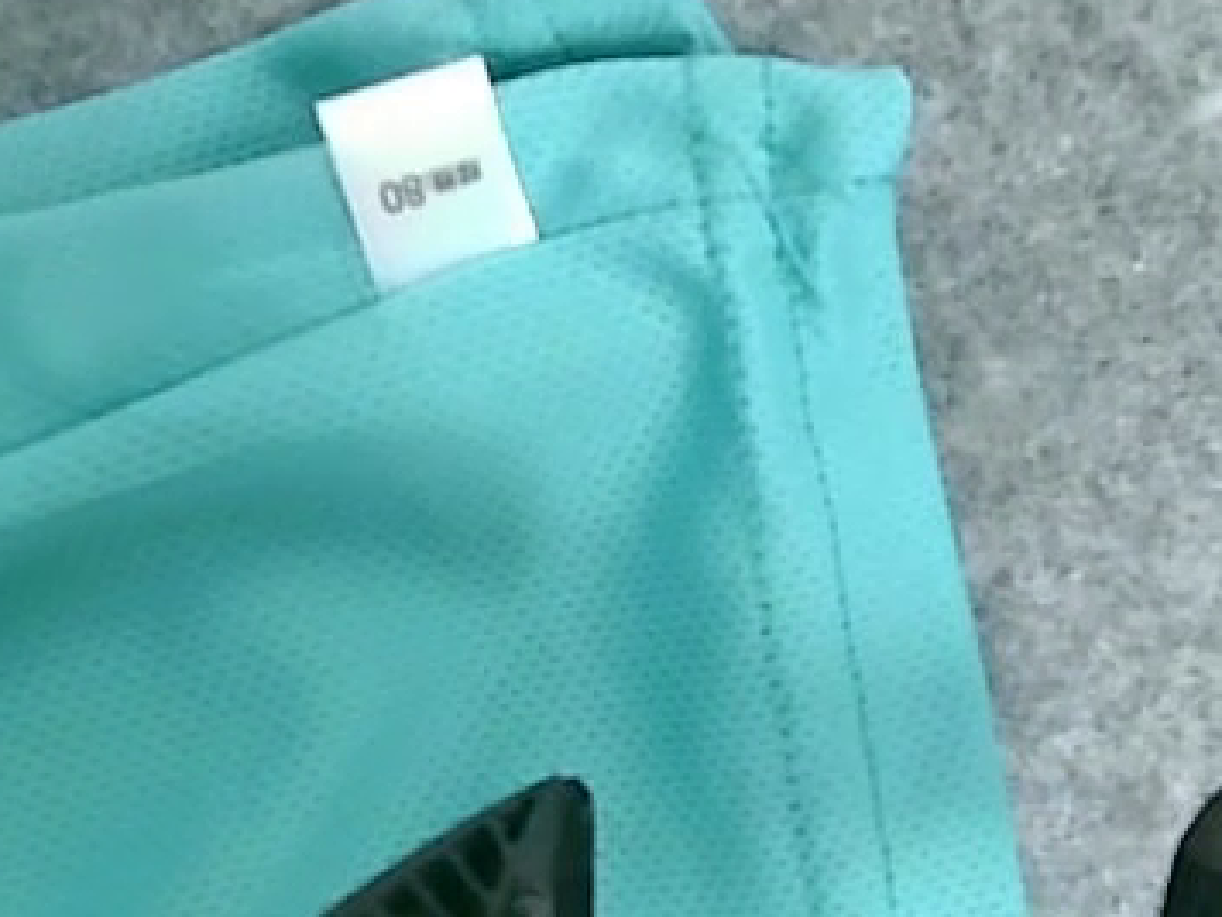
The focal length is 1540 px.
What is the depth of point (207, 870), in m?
0.15
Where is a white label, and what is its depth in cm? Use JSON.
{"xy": [420, 142], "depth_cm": 15.5}
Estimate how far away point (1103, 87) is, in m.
0.16
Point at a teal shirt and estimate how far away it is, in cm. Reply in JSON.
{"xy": [128, 568], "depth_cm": 15.6}
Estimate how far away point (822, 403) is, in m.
0.15
